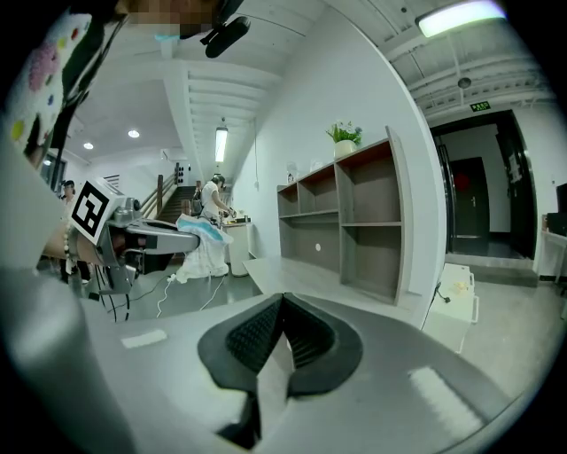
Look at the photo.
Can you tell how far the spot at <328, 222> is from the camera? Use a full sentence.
In camera coordinates, the spot at <328, 222> has a depth of 78 centimeters.

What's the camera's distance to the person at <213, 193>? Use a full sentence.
The camera sees the person at <213, 193> at a depth of 164 centimeters.

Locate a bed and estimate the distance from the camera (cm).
I don't see a bed.

